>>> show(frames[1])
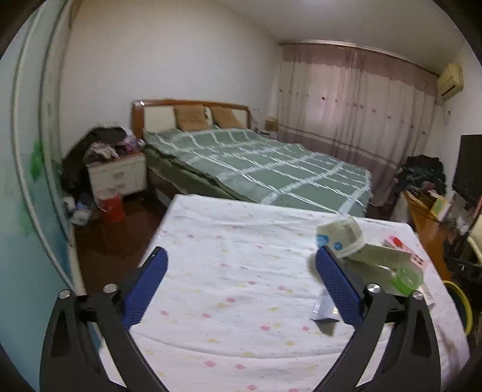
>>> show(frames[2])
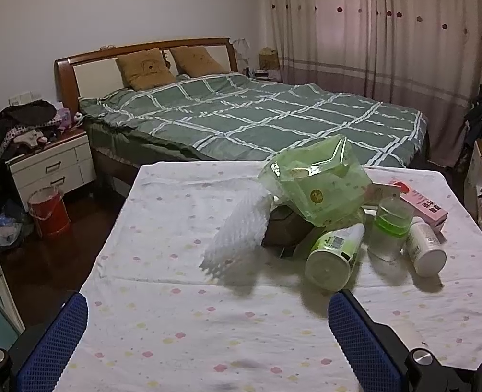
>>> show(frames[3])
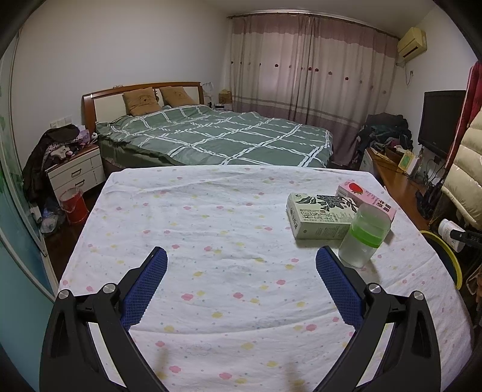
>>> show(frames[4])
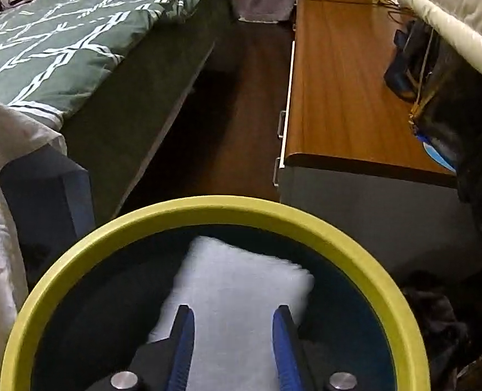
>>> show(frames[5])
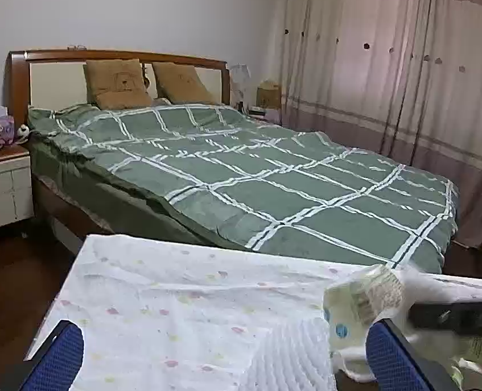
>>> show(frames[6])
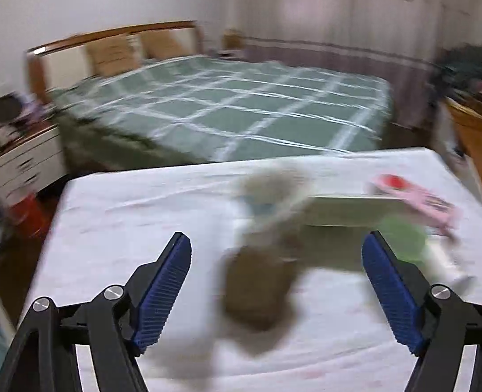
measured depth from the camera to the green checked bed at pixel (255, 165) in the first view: 1.32 m
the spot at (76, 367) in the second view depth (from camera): 0.21 m
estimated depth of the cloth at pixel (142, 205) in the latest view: 0.35 m
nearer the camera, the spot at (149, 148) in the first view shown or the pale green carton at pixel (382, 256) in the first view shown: the pale green carton at pixel (382, 256) in the first view shown
